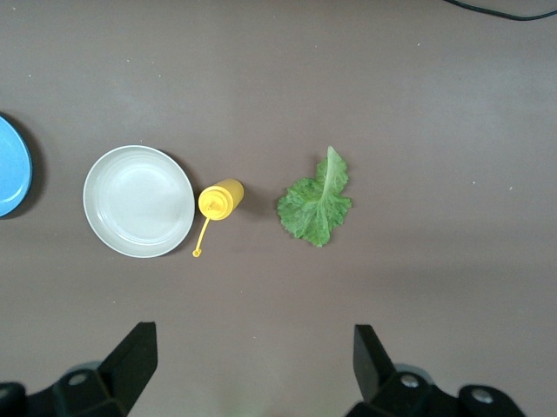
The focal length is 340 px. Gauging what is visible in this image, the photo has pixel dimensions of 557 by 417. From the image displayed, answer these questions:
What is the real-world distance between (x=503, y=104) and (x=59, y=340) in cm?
92.7

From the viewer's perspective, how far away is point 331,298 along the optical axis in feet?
2.051

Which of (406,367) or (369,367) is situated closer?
(369,367)

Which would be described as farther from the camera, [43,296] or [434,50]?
[43,296]

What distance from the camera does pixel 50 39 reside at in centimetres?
56.4

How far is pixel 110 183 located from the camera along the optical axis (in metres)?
0.594

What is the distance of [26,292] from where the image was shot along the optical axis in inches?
25.48

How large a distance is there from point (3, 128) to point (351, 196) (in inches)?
24.20

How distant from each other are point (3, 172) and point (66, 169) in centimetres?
10.6

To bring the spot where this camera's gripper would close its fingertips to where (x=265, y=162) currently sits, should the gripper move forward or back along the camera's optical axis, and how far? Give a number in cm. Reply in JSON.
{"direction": "forward", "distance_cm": 42.3}

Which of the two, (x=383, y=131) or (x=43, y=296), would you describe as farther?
(x=43, y=296)

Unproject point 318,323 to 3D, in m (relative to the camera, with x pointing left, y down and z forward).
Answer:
(-0.071, 0.215, 0.635)

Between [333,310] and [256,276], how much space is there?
0.158 metres

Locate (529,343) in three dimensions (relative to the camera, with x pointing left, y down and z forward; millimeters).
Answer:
(-467, 252, 627)

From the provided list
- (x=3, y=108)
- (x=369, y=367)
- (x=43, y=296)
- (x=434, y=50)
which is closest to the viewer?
(x=369, y=367)

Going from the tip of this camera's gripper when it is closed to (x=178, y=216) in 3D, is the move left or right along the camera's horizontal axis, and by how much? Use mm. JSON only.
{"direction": "left", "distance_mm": 171}

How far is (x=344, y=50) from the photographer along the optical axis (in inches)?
21.61

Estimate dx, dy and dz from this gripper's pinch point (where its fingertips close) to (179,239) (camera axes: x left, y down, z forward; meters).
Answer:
(0.167, -0.008, 0.430)

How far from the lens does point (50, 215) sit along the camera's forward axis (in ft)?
2.029

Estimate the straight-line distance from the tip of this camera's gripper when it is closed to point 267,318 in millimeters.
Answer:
495

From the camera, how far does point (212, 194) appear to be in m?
0.448

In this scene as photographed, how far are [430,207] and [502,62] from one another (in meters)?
0.259

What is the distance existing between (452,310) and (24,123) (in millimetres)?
843

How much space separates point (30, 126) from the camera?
0.591 meters

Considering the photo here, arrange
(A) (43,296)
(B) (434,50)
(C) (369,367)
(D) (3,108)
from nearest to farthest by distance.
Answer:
(C) (369,367)
(B) (434,50)
(D) (3,108)
(A) (43,296)

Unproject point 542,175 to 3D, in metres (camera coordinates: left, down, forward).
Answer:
(-0.450, -0.060, 0.572)

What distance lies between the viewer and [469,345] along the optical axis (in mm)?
631
